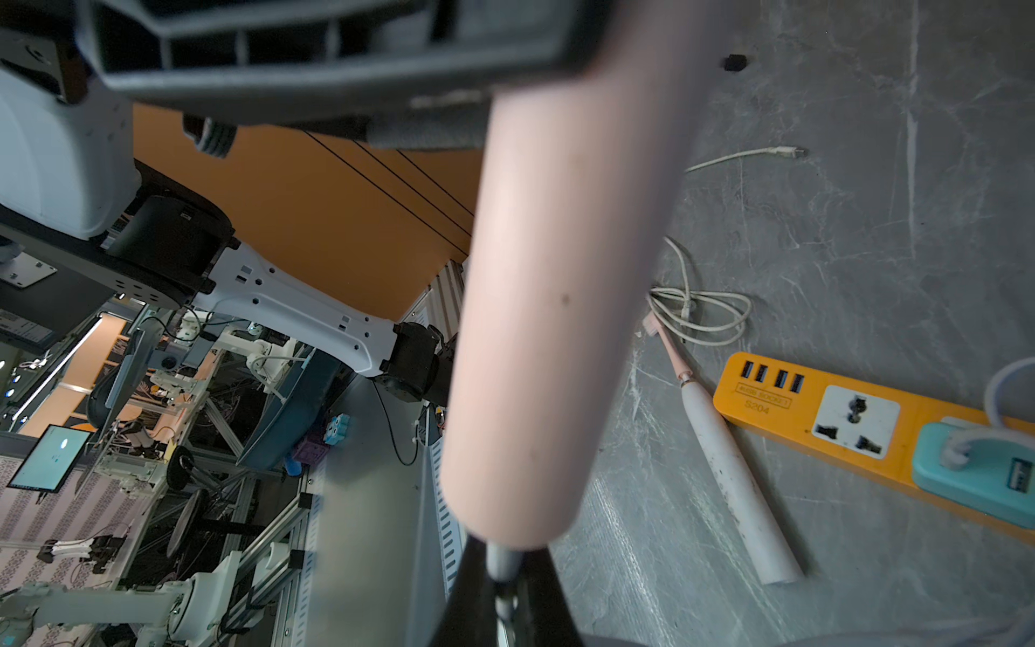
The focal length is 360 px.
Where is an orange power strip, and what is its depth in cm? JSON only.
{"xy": [846, 421], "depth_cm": 22.7}
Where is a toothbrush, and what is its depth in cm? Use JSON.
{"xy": [778, 569], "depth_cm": 22.7}
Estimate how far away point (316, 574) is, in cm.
63.7
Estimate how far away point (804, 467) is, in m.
0.255
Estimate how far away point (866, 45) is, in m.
0.351
